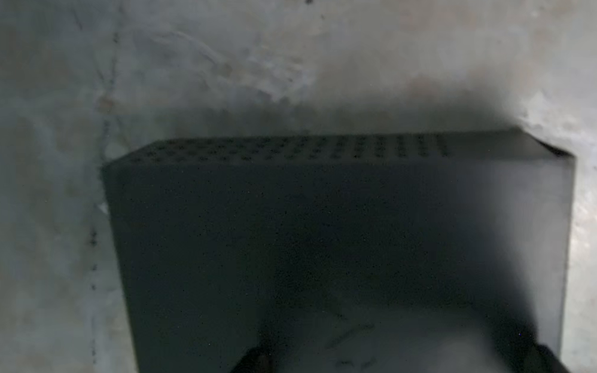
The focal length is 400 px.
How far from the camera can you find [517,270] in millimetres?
84

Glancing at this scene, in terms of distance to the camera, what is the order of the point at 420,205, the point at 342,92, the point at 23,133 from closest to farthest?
the point at 420,205, the point at 342,92, the point at 23,133

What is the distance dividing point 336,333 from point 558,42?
0.285 ft

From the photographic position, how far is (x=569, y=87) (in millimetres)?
90

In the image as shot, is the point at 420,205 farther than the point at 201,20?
No

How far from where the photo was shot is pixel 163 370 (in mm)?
114

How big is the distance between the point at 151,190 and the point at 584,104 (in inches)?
4.23

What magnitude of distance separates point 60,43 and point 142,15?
2.3 centimetres

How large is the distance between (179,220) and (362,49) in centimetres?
5.7

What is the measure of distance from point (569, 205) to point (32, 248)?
148 millimetres

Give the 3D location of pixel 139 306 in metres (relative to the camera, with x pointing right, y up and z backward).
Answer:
(-0.035, -0.025, -0.109)

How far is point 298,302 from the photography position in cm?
9.9

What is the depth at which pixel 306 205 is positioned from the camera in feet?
0.298

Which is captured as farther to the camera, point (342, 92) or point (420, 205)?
point (342, 92)

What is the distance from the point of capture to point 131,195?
0.100 metres

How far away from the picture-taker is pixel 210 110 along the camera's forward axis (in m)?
0.116

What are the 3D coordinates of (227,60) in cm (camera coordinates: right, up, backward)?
(-1.8, 3.1, -11.0)

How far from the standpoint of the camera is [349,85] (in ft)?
0.342

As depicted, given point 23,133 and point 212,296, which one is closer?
point 212,296

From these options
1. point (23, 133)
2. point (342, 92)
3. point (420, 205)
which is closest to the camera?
point (420, 205)

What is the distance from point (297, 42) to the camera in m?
0.104

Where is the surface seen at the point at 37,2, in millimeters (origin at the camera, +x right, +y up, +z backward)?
(-65, 45, -116)

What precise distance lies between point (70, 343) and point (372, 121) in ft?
0.379
